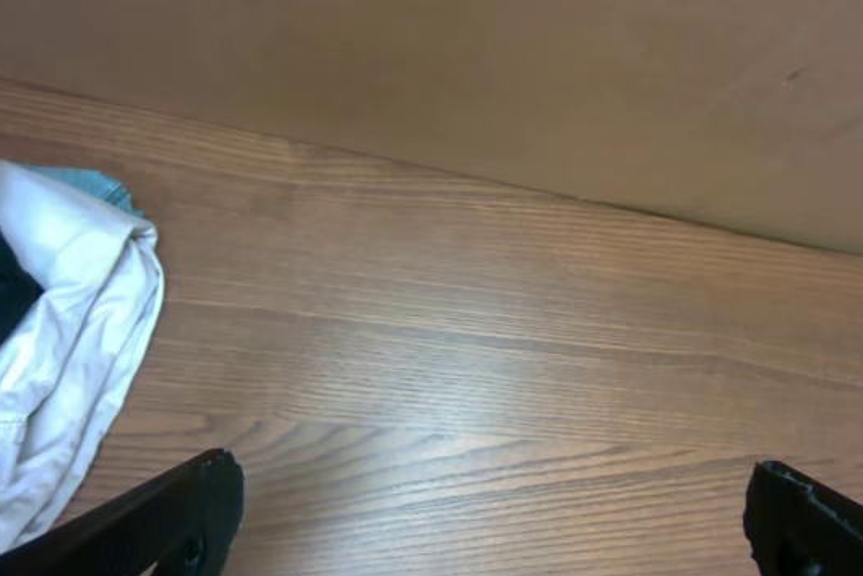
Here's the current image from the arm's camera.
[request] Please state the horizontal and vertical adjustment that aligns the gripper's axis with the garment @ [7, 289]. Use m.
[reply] left: 0.291 meters, down: 0.062 meters
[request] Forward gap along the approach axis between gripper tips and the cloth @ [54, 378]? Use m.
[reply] about 0.207 meters
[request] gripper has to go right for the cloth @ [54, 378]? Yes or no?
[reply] no
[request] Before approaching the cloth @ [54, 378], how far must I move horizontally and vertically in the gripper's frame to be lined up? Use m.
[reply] left: 0.287 meters, down: 0.126 meters
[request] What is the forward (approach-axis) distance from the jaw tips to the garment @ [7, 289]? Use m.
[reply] about 0.207 meters
